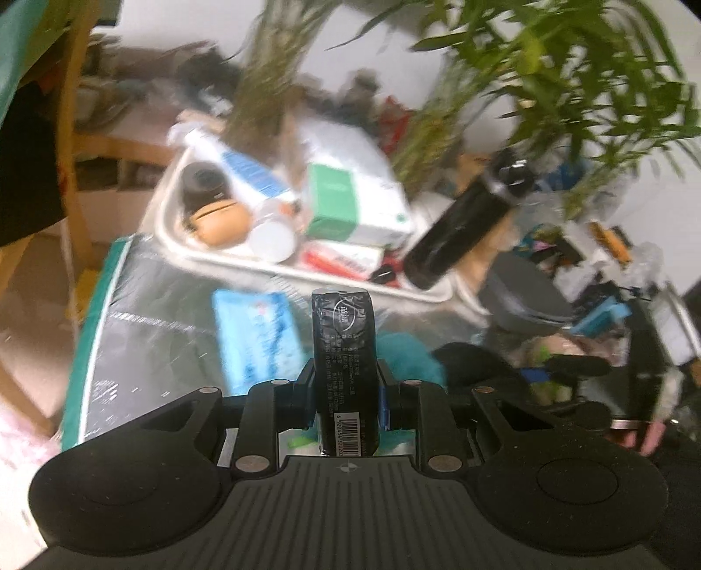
From the look of it, the blue wipes pack at pixel (x=259, y=333) is 307 millimeters from the camera.
The depth of the silver mat at pixel (x=144, y=333) is 263 millimeters.
The pouf at pixel (x=403, y=354) lies at roughly 260 millimeters from the camera.
Out of the black wrapped packet at pixel (x=343, y=350) and the surface at (x=231, y=371), closest to the camera is the black wrapped packet at pixel (x=343, y=350).
